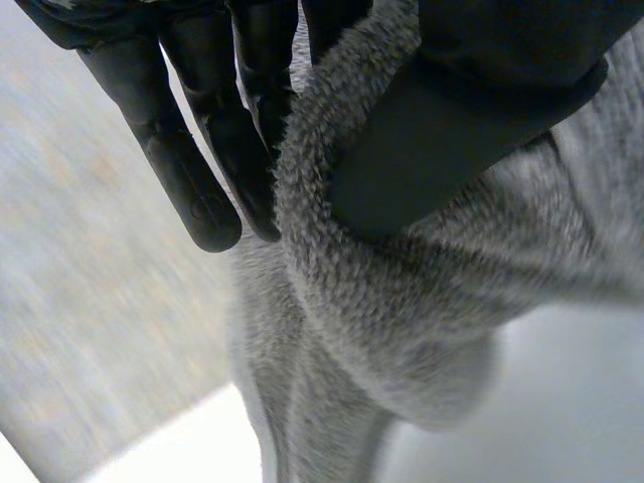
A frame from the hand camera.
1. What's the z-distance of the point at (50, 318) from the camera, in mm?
593mm
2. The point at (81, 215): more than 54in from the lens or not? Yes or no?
no
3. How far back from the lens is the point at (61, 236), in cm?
59.2cm
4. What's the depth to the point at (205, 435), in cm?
58.8cm
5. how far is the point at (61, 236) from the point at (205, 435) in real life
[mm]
369mm
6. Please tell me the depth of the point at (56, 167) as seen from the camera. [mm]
587mm
